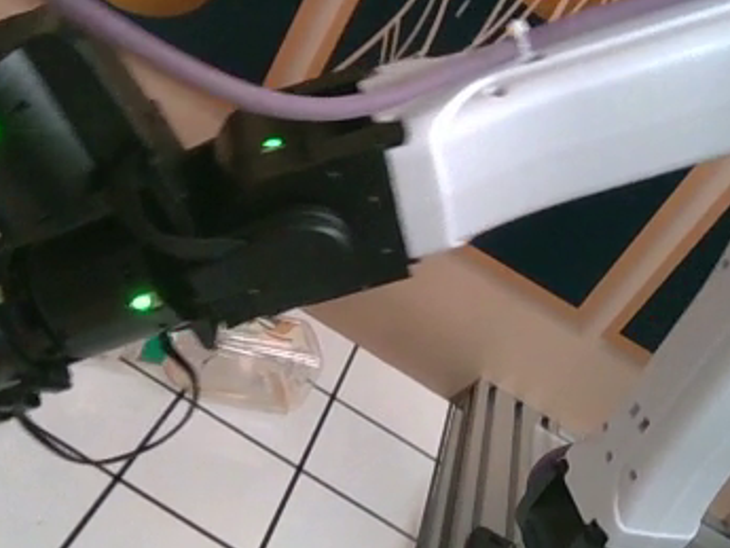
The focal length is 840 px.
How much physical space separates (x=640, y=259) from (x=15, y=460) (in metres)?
0.54

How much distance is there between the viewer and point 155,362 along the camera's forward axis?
1.903 feet

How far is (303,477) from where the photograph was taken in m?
0.59

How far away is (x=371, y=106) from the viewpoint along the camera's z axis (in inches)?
11.22

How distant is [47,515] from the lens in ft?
1.48

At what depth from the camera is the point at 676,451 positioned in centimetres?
42.6

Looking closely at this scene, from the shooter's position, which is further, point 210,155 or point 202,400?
point 202,400

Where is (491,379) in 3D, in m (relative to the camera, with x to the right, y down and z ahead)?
(0.122, 0.104, 0.829)

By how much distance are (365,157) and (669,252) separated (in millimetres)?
541

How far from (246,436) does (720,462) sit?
30.6 centimetres

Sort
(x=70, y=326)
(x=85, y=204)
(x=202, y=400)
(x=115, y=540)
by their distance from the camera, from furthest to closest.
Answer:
(x=202, y=400) → (x=115, y=540) → (x=70, y=326) → (x=85, y=204)

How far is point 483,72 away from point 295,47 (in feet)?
1.56

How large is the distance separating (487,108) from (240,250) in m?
0.09

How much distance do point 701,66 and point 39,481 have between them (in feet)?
1.29

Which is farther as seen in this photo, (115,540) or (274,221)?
(115,540)

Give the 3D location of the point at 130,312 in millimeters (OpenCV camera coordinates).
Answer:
(-83, 13, 288)

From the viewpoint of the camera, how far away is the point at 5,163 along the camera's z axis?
255 millimetres

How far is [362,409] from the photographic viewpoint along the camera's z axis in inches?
27.09

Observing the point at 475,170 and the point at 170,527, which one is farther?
the point at 170,527

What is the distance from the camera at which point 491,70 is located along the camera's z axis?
0.30 meters

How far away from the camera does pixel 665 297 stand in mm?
764

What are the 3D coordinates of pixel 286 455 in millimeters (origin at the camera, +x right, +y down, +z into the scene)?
(-57, 131, 594)

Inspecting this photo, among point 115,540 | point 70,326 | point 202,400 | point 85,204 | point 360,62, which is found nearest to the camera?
point 85,204
